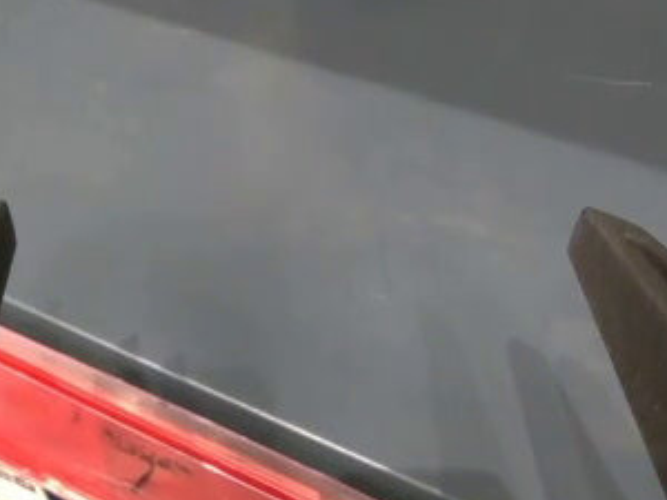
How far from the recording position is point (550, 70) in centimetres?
25.1

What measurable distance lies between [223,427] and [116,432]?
0.090ft

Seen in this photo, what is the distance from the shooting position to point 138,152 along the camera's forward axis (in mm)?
215

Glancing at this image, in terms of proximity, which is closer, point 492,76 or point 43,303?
point 43,303

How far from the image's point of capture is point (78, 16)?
0.26 m

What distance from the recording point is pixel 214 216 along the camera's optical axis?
20.1cm

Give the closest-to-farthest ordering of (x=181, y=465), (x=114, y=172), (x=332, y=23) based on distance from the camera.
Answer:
(x=181, y=465) < (x=114, y=172) < (x=332, y=23)

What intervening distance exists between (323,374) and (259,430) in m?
0.02

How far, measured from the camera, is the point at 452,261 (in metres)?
0.20

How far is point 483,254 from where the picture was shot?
0.20 m

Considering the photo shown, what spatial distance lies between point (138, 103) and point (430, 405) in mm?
132

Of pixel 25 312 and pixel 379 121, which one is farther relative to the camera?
pixel 379 121

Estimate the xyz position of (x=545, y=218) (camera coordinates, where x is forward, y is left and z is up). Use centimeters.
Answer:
(21.0, -5.8, 0.9)

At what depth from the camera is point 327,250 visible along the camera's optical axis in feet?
0.64

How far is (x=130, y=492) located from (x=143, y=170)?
0.297 ft

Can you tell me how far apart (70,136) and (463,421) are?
0.14 meters

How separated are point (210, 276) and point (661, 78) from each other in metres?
0.17

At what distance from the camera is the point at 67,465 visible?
0.18m

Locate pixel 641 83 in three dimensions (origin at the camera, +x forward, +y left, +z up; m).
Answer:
(0.253, -0.100, 0.055)

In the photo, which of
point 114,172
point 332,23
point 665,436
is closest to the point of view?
point 665,436

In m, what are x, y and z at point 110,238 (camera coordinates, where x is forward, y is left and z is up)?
(0.194, 0.061, 0.003)

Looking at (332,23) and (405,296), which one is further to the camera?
(332,23)

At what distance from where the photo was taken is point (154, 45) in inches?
9.72
